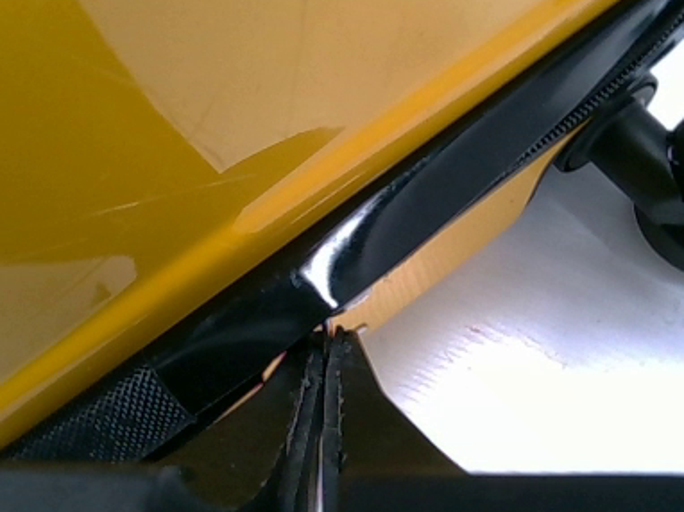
Prompt: Seen from the camera, which is farther off, point column 167, row 269 or point column 495, row 149?
Response: Point column 495, row 149.

Prompt: Using depth, how far is point column 679, row 450 from point column 282, row 183? Spell it out.
Response: Eighteen centimetres.

Prompt: How far from point column 495, row 149 is point column 167, row 269? Spell it out.
Response: Seven centimetres.

Prompt: Between point column 679, row 450 and point column 332, row 303, which is nearer the lens?
Response: Point column 332, row 303.

Prompt: Can you tell how far point column 282, row 183 is from the camera? Spell it out.
Response: Twelve centimetres.

Prompt: Please tell me the depth of point column 364, row 260 as seen from the camera. Spell it out.
Response: Thirteen centimetres.

Prompt: how far away is point column 405, row 120 from the camera in this shot
Spell it out.
Response: Twelve centimetres.

